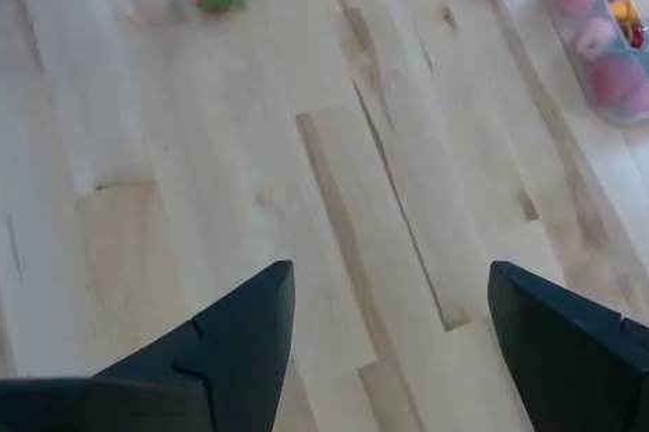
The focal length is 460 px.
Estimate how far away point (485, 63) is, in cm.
31.6
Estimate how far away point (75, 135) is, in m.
0.258
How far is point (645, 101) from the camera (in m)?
0.290
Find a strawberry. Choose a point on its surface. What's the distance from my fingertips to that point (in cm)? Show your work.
Where the fingertips would meet: at (407, 282), depth ≈ 10.9 cm
Strawberry: at (619, 77), depth ≈ 29.3 cm
Forward = object depth - fingertip depth = 29.3 - 10.9 = 18.4 cm
Right of the fingertips ≈ 15.6 cm
Down from the fingertips ≈ -10.2 cm
Total distance = √(forward² + right² + down²) = √(18.4² + 15.6² + (-10.2)²) = 26.2 cm
